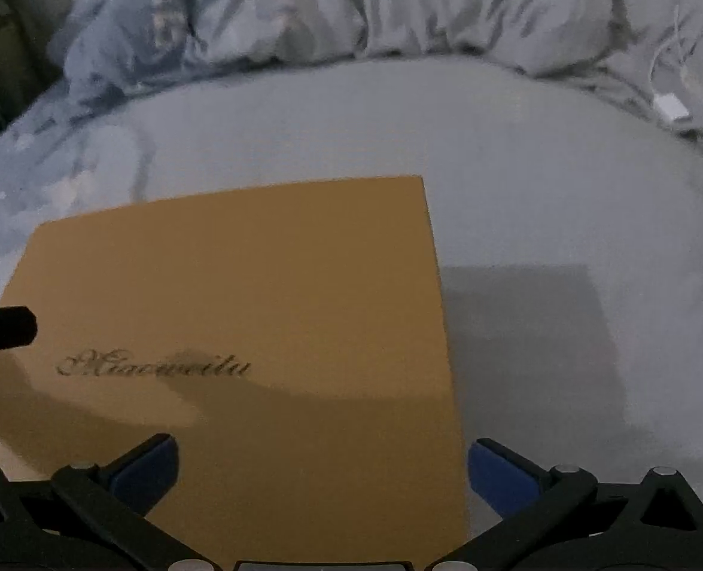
Which of these is closer to the viewer: the surface at (101, 263) or the surface at (454, 358)?
=> the surface at (101, 263)
How much distance separates the camera from the surface at (315, 229) in centimetres?
=> 24.3 cm
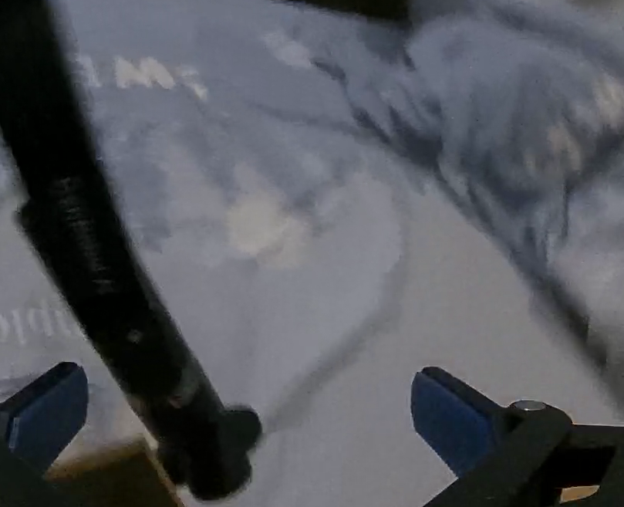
Which of these is closer to the viewer: the surface at (450, 8) or the surface at (221, 190)?
=> the surface at (221, 190)
How much distance separates the camera from the surface at (229, 152) in centimetres?
=> 52.9 cm
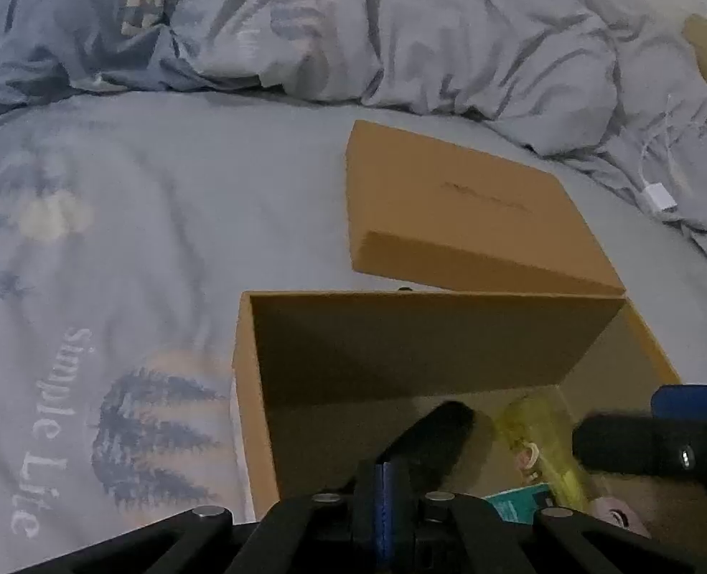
Which of these is closer to the viewer: the surface at (148, 58) or the surface at (543, 154)?
=> the surface at (148, 58)
How much distance separates the camera from the surface at (686, 102) in centimetres?
=> 90.3 cm
